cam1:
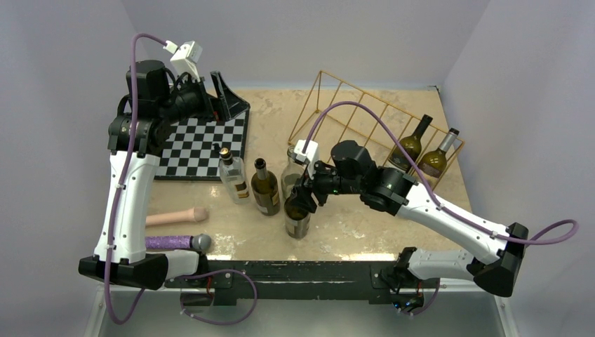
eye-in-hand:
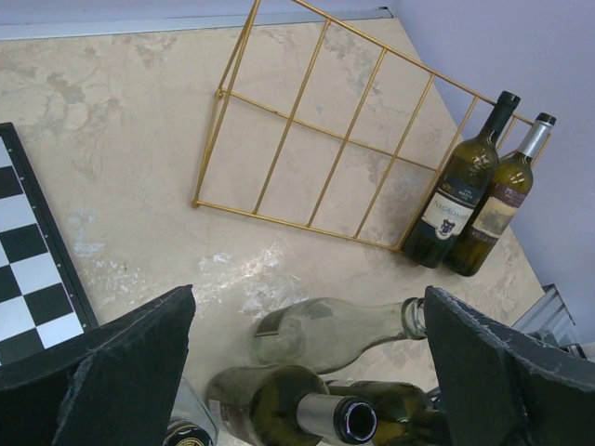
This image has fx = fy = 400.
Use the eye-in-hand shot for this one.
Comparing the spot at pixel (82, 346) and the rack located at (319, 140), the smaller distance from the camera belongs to the spot at pixel (82, 346).
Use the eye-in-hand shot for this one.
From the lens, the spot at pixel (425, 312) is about 14.3 cm away.
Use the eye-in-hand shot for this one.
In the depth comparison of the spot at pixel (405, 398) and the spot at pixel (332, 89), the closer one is the spot at pixel (405, 398).
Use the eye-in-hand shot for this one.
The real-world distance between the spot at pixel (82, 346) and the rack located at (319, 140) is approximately 62.5 cm.
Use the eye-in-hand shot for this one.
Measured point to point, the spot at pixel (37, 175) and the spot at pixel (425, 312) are 50.0 cm apart.
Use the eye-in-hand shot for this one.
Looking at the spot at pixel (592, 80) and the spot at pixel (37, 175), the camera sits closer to the spot at pixel (37, 175).
